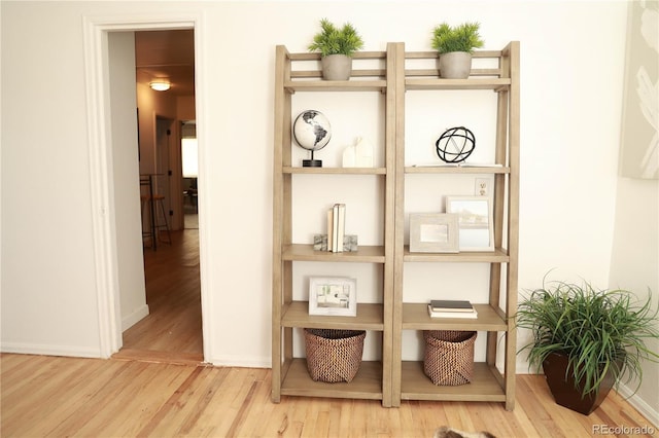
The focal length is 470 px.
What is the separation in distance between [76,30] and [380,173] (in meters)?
2.02

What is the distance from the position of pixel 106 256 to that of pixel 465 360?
86.8 inches

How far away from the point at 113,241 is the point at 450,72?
2256 mm

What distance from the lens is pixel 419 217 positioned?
2.38 meters

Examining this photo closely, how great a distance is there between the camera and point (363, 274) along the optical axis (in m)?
2.67

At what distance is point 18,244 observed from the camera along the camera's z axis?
2.97m

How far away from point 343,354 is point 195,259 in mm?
3938

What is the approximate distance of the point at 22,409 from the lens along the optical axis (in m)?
2.32

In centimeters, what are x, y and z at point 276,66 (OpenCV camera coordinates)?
(-26, -76, 231)

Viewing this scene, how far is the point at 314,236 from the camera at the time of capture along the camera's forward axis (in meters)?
2.52

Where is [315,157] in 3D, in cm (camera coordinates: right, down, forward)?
(-8, -34, 262)

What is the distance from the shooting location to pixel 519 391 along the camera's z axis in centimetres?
250

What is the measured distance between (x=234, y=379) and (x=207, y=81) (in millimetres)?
1701

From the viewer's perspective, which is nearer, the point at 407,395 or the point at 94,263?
the point at 407,395

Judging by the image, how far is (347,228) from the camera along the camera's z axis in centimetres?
264

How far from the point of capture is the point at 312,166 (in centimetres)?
242

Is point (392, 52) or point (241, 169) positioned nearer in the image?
point (392, 52)

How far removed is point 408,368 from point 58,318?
2214 mm

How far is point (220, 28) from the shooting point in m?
2.62

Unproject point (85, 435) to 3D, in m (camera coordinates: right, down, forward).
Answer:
(-1.10, 0.98, 2.10)
